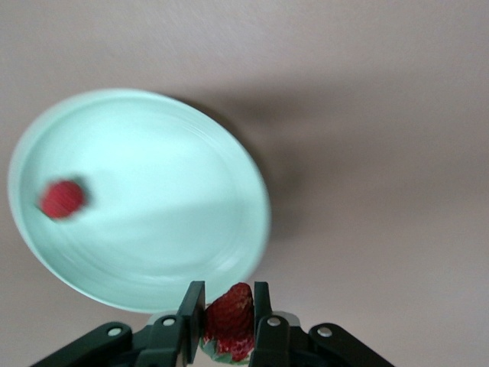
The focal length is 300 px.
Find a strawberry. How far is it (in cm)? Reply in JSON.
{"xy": [63, 196], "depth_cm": 22.7}
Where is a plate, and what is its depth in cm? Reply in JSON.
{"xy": [176, 214], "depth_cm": 25.7}
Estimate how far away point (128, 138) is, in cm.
22.9
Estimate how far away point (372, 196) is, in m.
0.259
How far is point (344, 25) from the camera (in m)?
0.206
